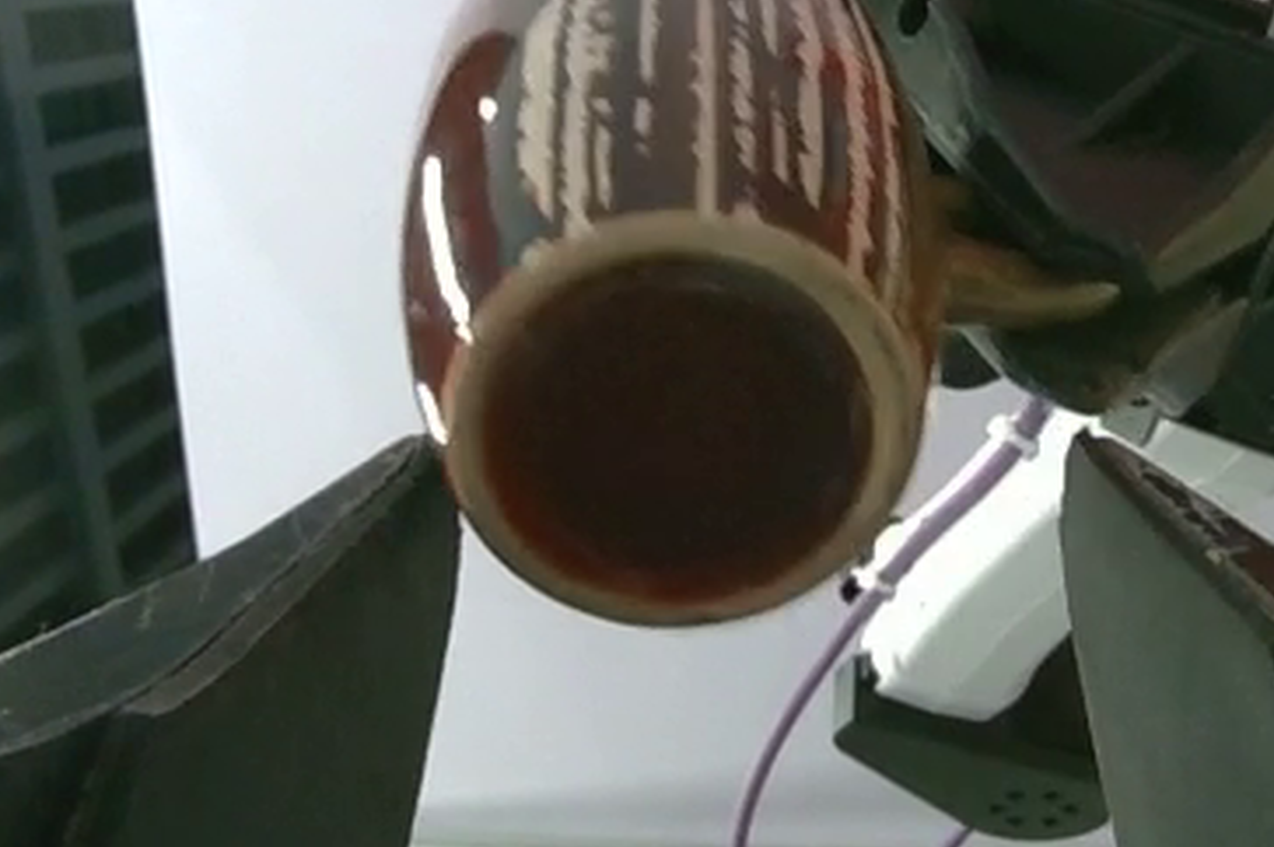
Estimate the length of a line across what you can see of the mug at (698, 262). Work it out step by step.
True span ~ 5.0 cm
Endpoints: (404, 262), (939, 262)
Span in the image = 939 - 404 = 535 px
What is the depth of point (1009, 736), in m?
0.500
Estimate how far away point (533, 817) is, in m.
0.997
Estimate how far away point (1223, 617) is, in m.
0.096
